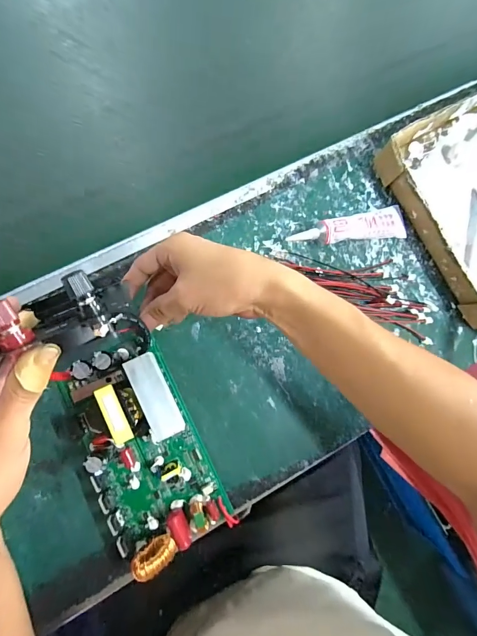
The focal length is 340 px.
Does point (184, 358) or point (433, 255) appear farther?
point (433, 255)

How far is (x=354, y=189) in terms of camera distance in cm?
37.9

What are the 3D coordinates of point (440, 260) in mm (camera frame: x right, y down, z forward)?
(220, -63, 368)

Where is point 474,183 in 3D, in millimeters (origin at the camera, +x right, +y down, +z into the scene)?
(277, -158, 397)

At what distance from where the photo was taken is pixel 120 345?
331 mm

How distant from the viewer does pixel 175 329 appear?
0.34 metres

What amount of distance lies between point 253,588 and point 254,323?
305 millimetres

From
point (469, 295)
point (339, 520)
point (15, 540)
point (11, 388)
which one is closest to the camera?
point (11, 388)

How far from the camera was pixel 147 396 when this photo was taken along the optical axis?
272 millimetres

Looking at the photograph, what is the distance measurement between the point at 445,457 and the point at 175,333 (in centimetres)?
25.0

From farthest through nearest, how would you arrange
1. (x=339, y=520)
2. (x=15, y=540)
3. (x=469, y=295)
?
(x=339, y=520), (x=469, y=295), (x=15, y=540)

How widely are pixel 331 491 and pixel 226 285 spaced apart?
0.43 metres

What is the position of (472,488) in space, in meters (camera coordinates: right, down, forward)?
(0.170, 0.124, 0.246)

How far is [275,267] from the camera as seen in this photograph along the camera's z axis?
248mm

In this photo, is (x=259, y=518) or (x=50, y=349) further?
(x=259, y=518)

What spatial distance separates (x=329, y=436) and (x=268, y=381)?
0.08m

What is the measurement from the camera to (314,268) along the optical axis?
355 mm

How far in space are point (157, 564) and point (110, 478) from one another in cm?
8.2

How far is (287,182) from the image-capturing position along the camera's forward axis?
37.0 centimetres

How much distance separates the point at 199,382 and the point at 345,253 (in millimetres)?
208

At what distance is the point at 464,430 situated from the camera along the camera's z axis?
9.31 inches

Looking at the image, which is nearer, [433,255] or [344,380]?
[344,380]

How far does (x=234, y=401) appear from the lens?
336 mm
